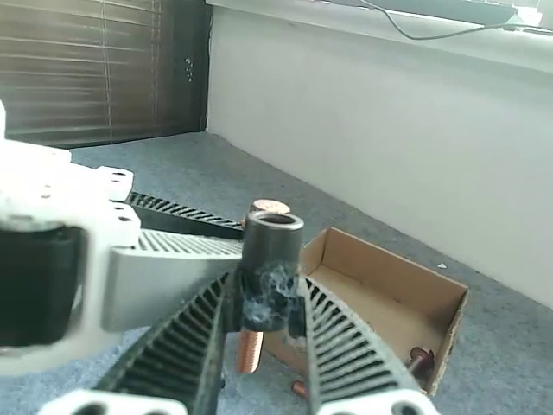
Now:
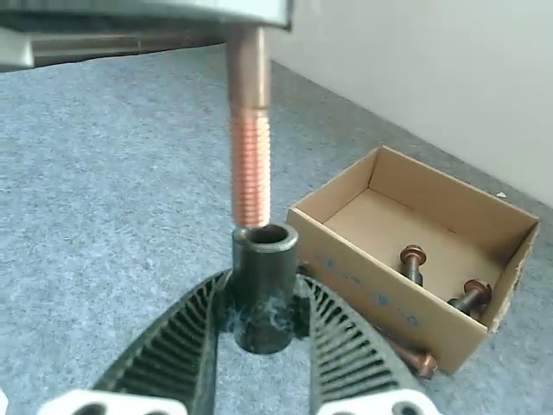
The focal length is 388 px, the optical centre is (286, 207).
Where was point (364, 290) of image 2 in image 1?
hidden
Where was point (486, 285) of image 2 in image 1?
[429, 352]
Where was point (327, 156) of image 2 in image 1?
hidden
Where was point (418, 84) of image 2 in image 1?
[363, 169]
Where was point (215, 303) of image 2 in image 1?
on the gripper
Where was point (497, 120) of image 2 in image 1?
[431, 200]
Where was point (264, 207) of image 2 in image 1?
moved
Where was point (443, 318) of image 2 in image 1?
hidden
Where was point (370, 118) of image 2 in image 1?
[325, 198]
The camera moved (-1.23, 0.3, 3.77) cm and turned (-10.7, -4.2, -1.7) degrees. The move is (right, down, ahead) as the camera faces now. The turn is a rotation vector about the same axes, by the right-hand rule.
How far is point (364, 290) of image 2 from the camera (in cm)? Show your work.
Same point in image 1: hidden, so can't triangulate
Estimated depth ≈ 27.6 cm
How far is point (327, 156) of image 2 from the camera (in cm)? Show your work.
Same point in image 1: hidden, so can't triangulate
Estimated depth ≈ 46.7 cm
